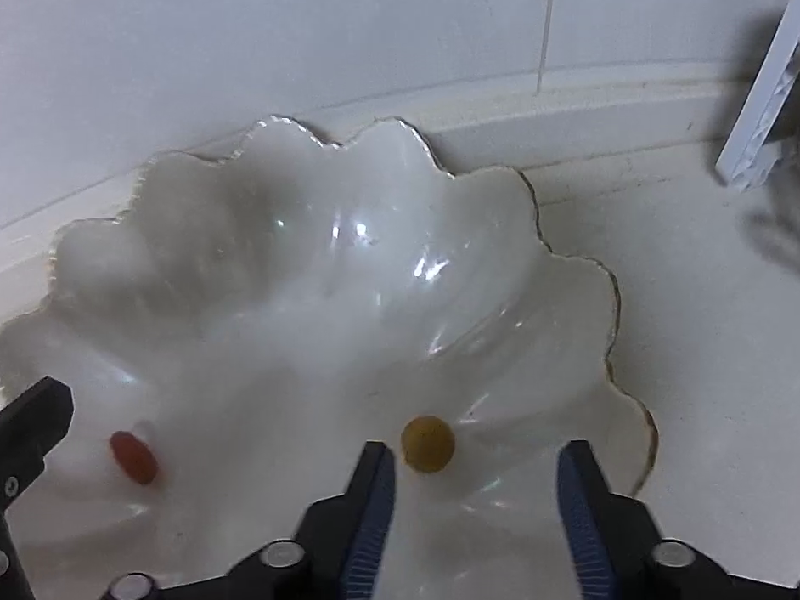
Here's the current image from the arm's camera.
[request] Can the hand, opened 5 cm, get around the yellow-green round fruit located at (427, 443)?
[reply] Yes.
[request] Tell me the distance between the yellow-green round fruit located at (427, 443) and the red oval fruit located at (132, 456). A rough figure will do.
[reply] Approximately 14 cm.
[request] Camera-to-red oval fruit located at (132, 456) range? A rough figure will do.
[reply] Approximately 20 cm.
